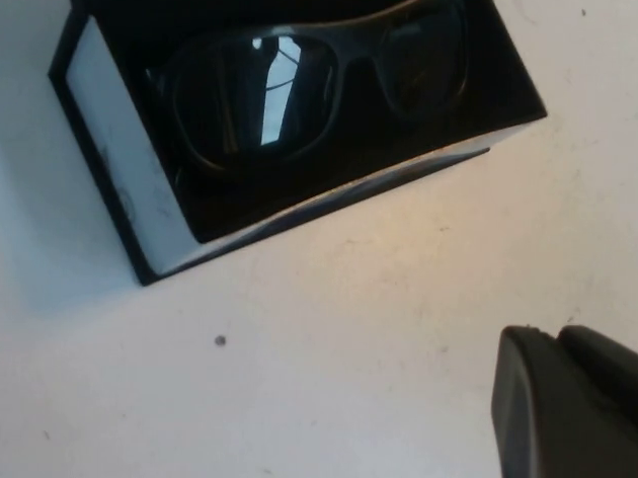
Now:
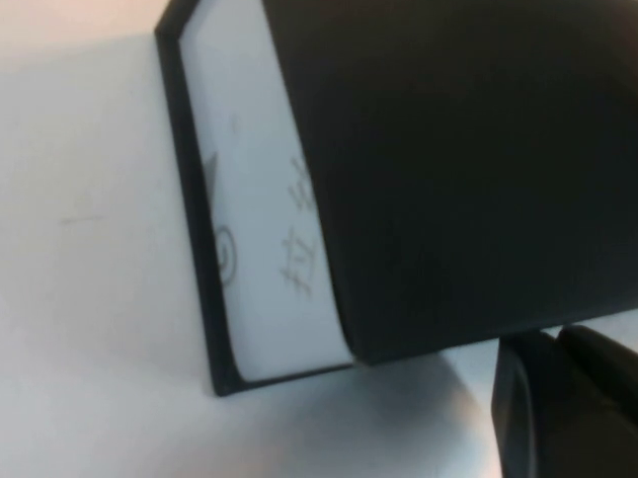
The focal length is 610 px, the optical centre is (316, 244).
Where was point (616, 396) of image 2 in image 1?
on the gripper
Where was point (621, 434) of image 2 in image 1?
on the gripper
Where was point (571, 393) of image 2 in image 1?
on the gripper
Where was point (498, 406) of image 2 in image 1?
on the gripper
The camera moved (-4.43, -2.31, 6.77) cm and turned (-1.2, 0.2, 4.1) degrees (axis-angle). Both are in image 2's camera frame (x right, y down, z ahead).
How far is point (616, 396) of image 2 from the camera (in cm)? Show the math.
In image 1: it moves with the camera, so can't triangulate
Depth by eye ≈ 8.6 cm
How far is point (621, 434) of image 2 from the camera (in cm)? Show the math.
In image 1: it moves with the camera, so can't triangulate
Depth by eye ≈ 7.5 cm
